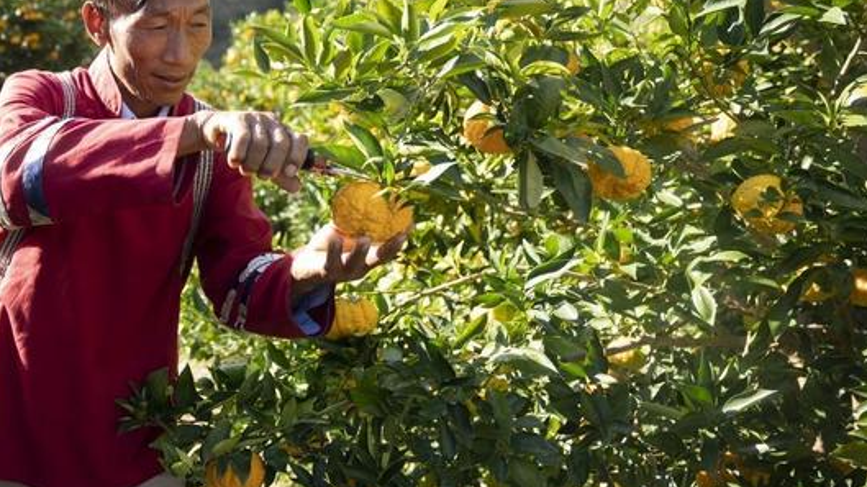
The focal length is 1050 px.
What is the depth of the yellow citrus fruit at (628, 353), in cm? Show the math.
Endpoints: (606, 355), (645, 355)
Physical size: about 6.1 cm
Size in the image = 645 - 606 = 39 px
Distance = focal length * physical size / size in the image = 1050 * 6.1 / 39 = 164.2 cm
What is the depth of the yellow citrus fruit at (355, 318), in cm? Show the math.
Endpoints: (333, 317), (378, 317)
Physical size: about 6.1 cm
Size in the image = 378 - 333 = 45 px
Distance = focal length * physical size / size in the image = 1050 * 6.1 / 45 = 142.3 cm
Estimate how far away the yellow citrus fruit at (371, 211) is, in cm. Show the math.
Endpoints: (331, 213), (412, 213)
Physical size: about 8.9 cm
Size in the image = 412 - 331 = 81 px
Distance = focal length * physical size / size in the image = 1050 * 8.9 / 81 = 115.4 cm
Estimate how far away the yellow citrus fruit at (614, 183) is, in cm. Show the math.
Endpoints: (588, 173), (652, 173)
Physical size: about 7.4 cm
Size in the image = 652 - 588 = 64 px
Distance = focal length * physical size / size in the image = 1050 * 7.4 / 64 = 121.4 cm
